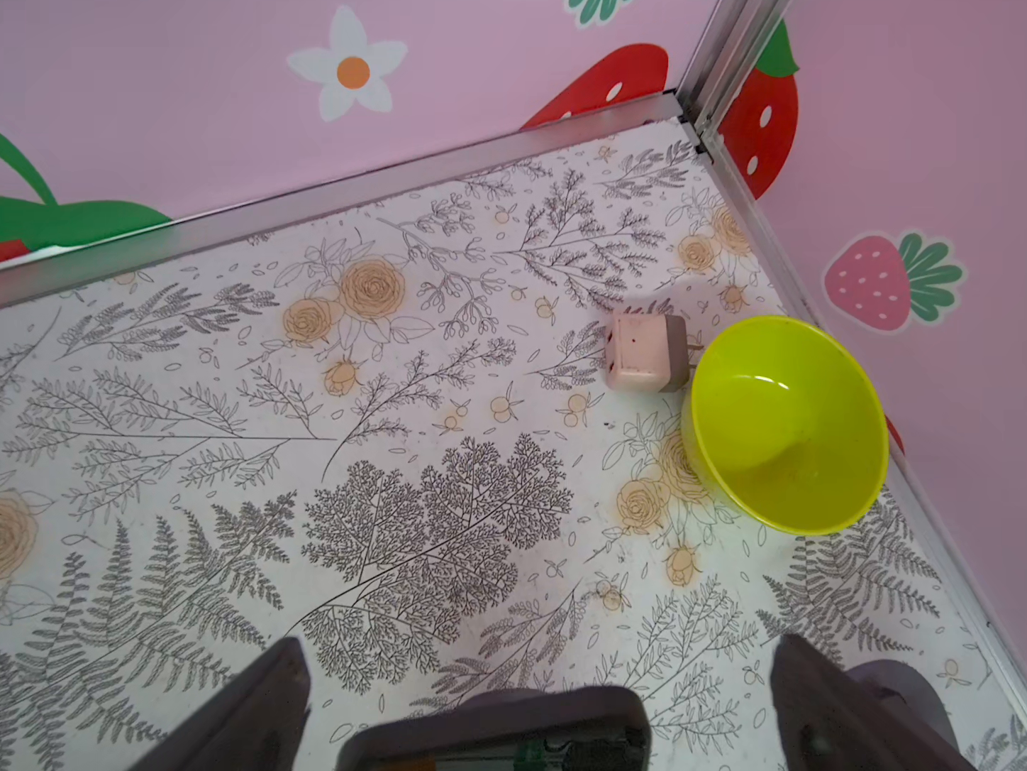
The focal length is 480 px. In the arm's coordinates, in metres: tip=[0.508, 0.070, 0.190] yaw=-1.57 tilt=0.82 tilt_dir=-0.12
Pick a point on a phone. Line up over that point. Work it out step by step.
Phone: at (491, 759)
Going straight down, the gripper lands at: (493, 611)
Error right in the picture ≈ -0.007 m
Error up in the picture ≈ -0.019 m
Picture right, in the arm's axes = (cos(yaw), sin(yaw)) = (cos(-1.57), sin(-1.57)) = (0.001, -1.000)
Picture up, in the arm's axes = (-sin(yaw), cos(yaw)) = (1.000, 0.001)
Move = error right × picture right + error up × picture up = -0.007 × (0.001, -1.000) + (-0.019) × (1.000, 0.001) = (-0.019, 0.007) m
Goal = tip + move = (0.508, 0.070) + (-0.019, 0.007) = (0.489, 0.077) m
Length of the move = √((-0.019)² + 0.007²) = 0.02025 m
Lined up before moving (within 0.02 m)? 0.02025 ≥ 0.02, so no
